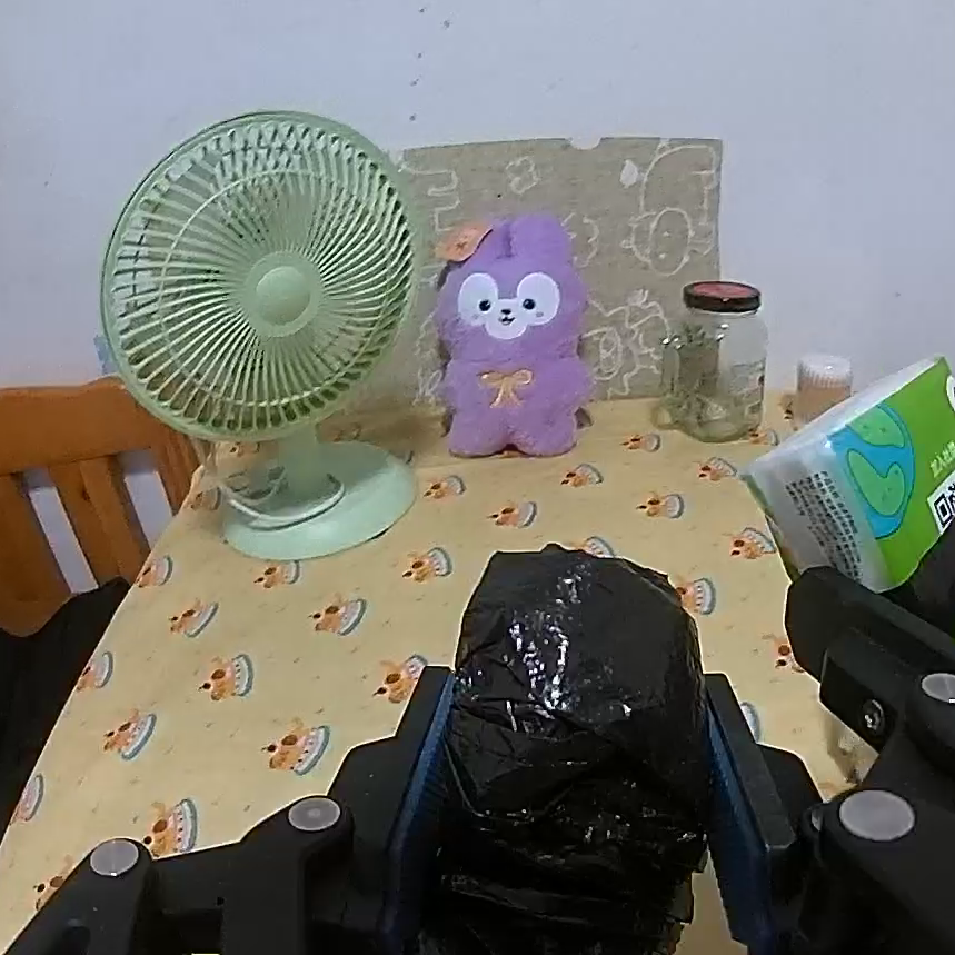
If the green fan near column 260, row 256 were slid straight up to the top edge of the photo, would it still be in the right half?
No.

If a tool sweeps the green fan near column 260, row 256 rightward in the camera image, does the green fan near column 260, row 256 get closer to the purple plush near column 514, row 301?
Yes.

